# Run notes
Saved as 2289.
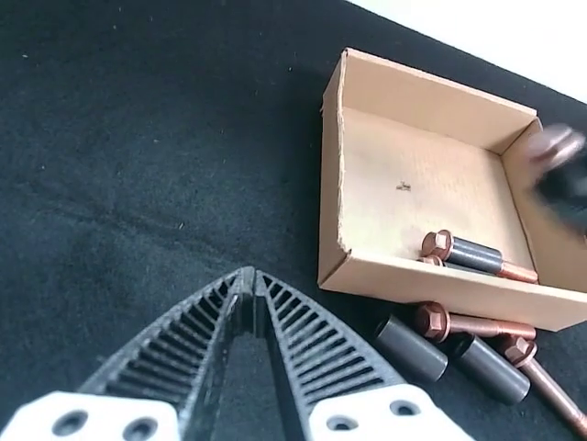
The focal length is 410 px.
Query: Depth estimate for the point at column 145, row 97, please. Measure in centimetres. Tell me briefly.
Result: Maybe 34.9 cm.
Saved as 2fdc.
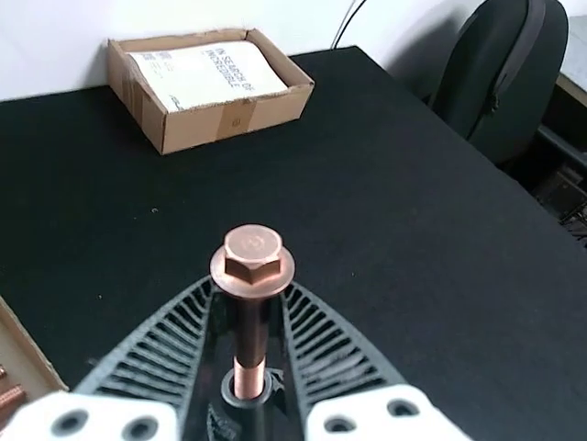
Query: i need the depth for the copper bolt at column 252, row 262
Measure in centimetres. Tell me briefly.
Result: About 11.2 cm from the camera.
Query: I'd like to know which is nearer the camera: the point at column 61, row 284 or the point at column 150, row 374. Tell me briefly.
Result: The point at column 150, row 374 sits closer.
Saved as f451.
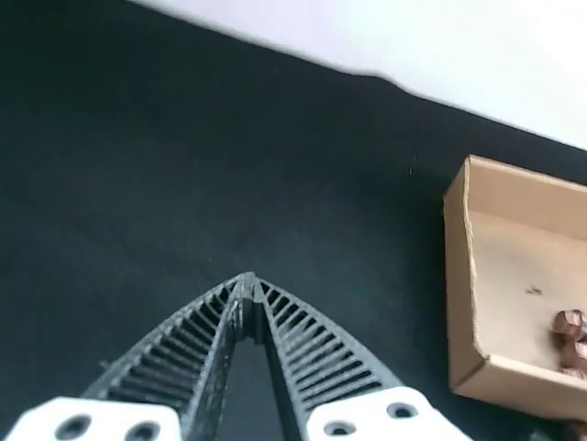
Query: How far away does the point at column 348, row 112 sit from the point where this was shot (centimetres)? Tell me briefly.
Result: Estimated at 53.4 cm.
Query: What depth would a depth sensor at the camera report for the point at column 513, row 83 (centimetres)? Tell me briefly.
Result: Maybe 55.2 cm.
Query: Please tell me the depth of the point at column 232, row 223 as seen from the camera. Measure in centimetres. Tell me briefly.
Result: Looks like 37.1 cm.
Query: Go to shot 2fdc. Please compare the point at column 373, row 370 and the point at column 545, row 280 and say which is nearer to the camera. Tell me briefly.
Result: The point at column 373, row 370 is in front.
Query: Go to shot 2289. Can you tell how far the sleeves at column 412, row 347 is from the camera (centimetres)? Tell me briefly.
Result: 26.5 cm or so.
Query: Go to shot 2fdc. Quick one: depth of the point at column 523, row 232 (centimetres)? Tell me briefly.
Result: Roughly 57.0 cm.
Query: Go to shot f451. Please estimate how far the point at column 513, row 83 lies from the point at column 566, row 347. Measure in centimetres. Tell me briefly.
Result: About 35.7 cm, straight-line.
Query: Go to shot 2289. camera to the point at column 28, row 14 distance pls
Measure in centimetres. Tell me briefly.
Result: Its depth is about 38.7 cm.
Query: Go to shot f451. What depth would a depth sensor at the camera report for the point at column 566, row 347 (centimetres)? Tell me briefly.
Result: Close to 35.0 cm.
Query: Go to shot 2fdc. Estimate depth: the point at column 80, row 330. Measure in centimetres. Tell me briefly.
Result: Close to 32.5 cm.
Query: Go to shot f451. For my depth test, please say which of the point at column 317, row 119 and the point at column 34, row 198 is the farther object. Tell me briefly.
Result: The point at column 317, row 119 is further away.
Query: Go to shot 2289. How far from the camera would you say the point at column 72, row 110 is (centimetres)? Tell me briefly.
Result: The point at column 72, row 110 sits about 32.6 cm away.
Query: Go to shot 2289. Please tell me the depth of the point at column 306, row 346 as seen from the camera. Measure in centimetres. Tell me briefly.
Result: Roughly 9.7 cm.
